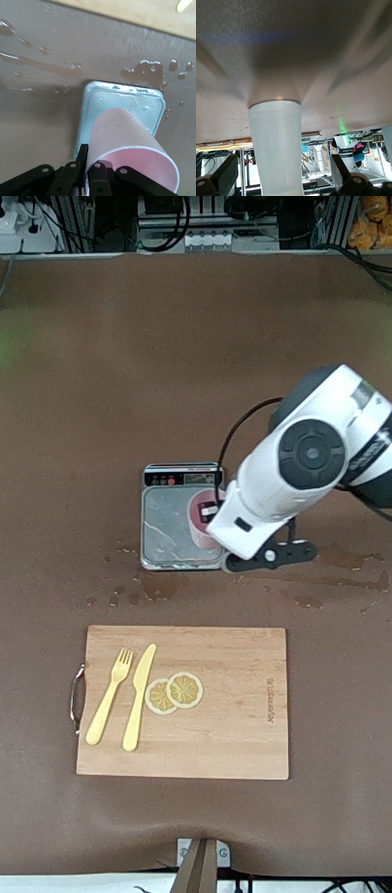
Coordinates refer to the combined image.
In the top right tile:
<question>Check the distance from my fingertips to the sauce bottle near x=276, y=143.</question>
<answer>2.1 cm.</answer>
